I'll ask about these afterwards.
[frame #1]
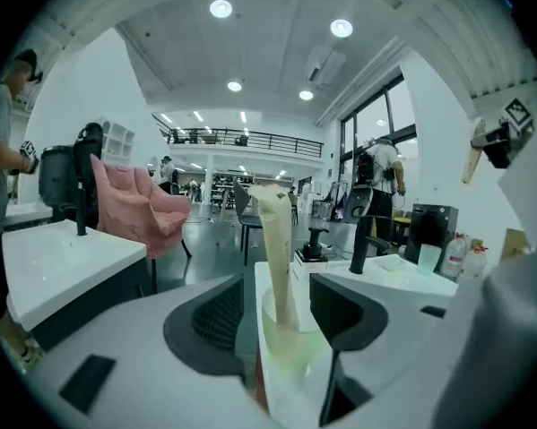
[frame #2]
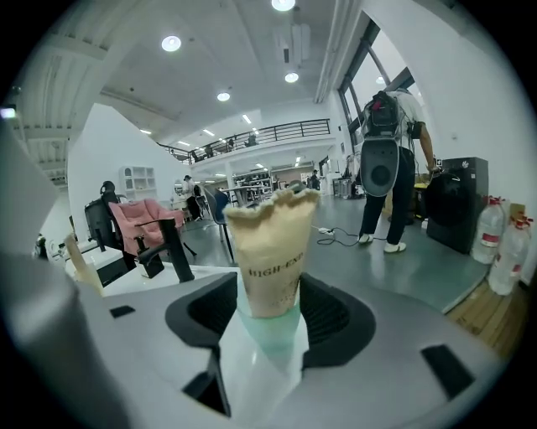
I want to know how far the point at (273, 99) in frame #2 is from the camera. approximately 4.69 m
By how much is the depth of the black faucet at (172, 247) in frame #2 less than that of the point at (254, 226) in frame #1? 0.89 m
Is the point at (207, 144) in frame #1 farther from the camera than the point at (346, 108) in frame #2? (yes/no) yes
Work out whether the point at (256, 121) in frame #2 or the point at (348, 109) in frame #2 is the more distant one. the point at (256, 121) in frame #2
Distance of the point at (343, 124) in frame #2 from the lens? approximately 3.80 m
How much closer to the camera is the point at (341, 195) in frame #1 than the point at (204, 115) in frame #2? 0.91 m
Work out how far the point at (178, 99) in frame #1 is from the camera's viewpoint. approximately 4.58 m
